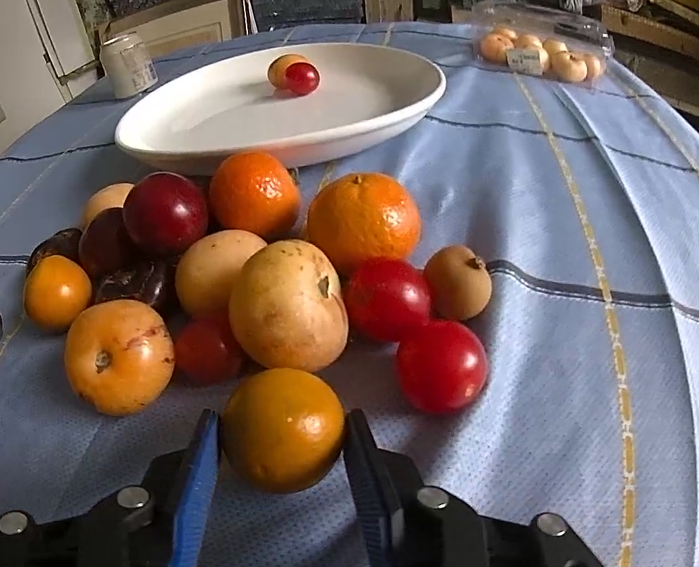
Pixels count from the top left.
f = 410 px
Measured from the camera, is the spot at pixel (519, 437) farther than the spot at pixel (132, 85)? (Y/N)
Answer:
N
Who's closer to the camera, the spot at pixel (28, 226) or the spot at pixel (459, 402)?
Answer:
the spot at pixel (459, 402)
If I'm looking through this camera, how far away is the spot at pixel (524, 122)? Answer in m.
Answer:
approx. 0.29 m
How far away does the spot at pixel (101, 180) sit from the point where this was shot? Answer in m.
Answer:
approx. 0.28 m
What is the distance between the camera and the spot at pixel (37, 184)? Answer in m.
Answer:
approx. 0.30 m
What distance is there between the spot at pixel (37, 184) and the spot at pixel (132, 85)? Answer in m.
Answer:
approx. 0.21 m
